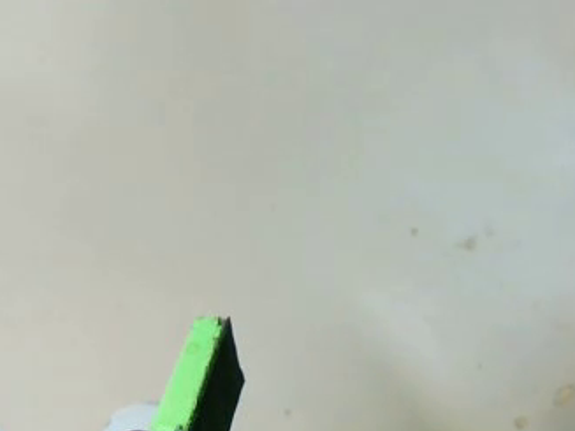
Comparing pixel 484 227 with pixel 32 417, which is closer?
pixel 484 227

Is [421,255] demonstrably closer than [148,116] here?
Yes

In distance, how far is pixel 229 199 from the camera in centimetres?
32.4

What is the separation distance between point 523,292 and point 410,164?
78 mm

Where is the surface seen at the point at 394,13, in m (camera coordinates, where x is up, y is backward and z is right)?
(0.101, -0.307, 0.052)

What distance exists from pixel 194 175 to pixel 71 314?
0.109 m

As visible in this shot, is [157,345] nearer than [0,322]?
Yes

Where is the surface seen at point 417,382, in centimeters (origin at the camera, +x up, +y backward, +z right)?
(-7.5, -27.4, 5.6)

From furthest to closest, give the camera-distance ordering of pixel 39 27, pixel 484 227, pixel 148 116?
1. pixel 39 27
2. pixel 148 116
3. pixel 484 227

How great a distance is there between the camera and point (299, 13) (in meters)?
0.328

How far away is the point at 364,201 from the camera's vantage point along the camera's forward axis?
297 millimetres

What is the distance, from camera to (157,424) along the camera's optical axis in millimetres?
106

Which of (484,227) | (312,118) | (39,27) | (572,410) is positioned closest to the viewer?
(572,410)

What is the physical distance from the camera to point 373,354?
0.932ft

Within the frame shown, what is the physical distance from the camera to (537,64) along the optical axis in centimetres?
27.6

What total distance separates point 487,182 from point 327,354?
0.107 m

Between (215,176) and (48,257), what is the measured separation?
0.120 metres

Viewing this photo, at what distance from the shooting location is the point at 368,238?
29.4 cm

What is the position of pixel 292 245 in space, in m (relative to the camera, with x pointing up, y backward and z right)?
(-0.014, -0.307, 0.002)

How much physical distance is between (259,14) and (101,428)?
24.1 cm

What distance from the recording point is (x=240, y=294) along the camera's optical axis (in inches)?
12.34

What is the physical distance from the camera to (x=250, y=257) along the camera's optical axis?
0.314m

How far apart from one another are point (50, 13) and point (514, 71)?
30.2 centimetres
